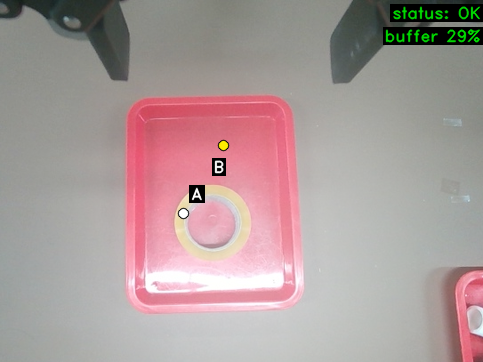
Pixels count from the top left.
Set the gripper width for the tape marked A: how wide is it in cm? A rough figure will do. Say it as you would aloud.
Eleven centimetres
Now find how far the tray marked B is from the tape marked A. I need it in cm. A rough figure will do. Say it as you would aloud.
Fourteen centimetres
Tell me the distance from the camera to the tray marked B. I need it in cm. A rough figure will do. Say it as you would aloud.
Fifty-seven centimetres
